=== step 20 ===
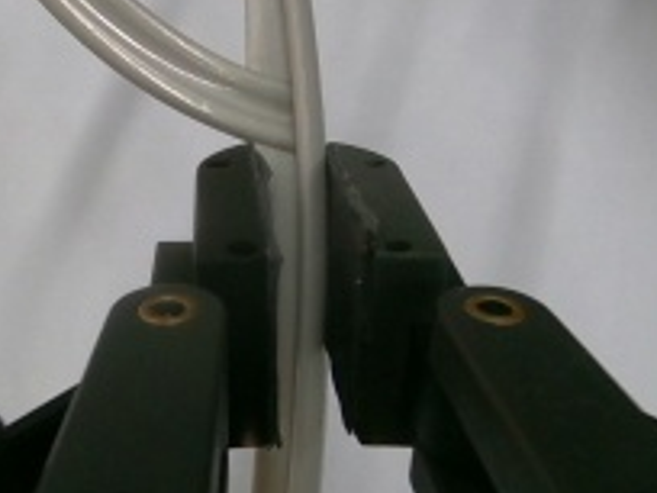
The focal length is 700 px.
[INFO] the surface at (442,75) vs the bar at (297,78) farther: The surface at (442,75)
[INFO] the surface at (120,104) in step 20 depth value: 7.9in
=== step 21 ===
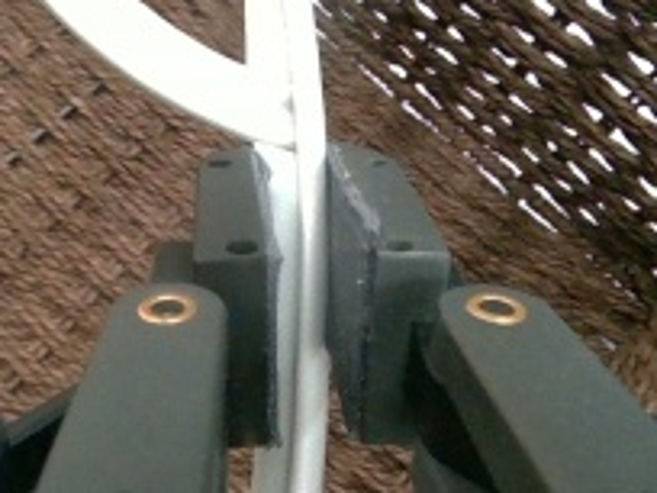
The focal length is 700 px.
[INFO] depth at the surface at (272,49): 4.4in
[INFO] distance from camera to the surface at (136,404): 2.5in
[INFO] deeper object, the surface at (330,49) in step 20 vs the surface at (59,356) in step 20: The surface at (330,49) in step 20
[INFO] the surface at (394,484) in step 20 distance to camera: 7.2in
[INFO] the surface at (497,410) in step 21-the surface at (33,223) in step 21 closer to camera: The surface at (497,410) in step 21
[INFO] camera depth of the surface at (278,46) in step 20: 4.4in
